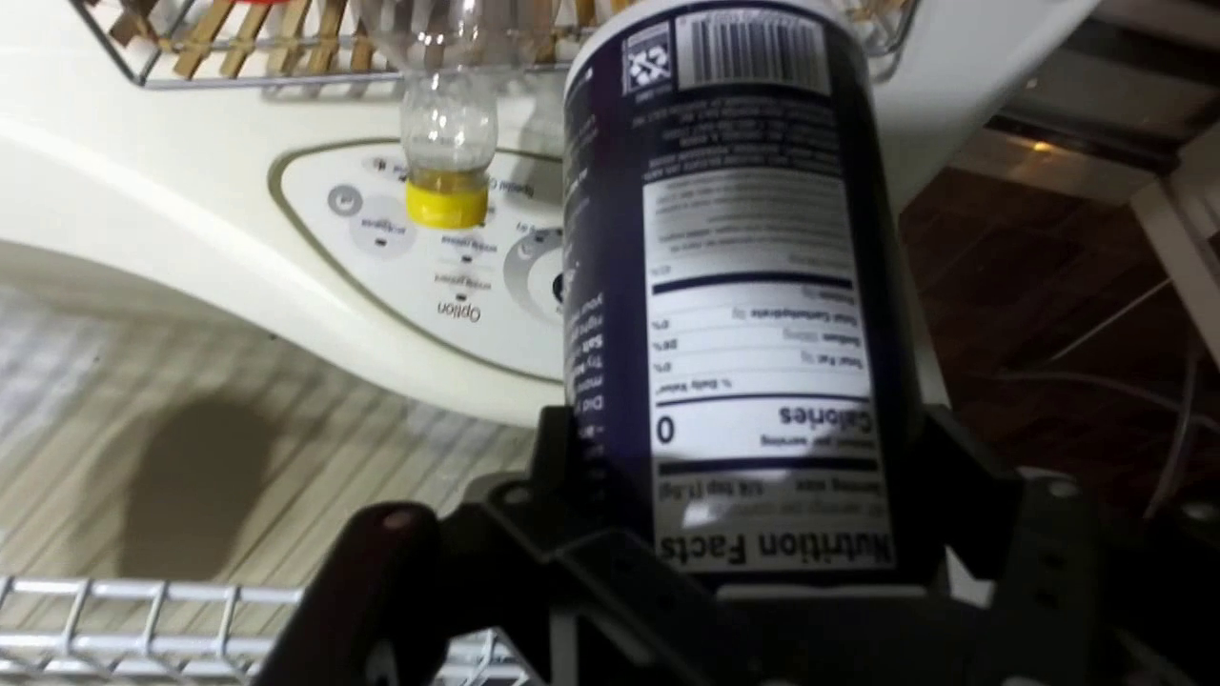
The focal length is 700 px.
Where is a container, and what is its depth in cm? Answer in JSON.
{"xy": [739, 363], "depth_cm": 13.2}
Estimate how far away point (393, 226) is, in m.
0.401
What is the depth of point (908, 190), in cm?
51.1
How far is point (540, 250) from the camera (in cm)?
42.7
